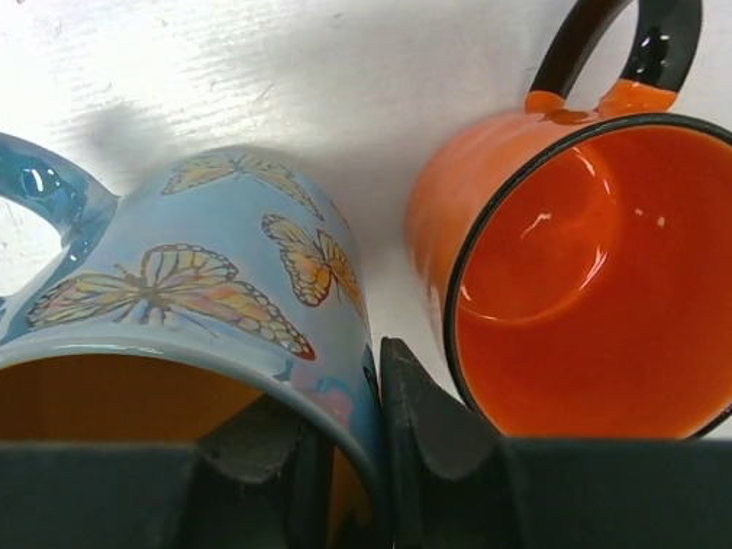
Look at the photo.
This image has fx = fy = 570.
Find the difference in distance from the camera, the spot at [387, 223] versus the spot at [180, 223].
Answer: 90 mm
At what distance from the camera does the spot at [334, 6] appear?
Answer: 183 mm
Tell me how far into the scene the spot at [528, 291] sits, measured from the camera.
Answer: 211 mm
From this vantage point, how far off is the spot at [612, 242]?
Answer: 202 mm
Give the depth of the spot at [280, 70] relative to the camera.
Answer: 188 mm
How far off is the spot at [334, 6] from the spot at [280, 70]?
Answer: 27 mm
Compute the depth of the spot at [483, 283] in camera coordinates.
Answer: 209 mm
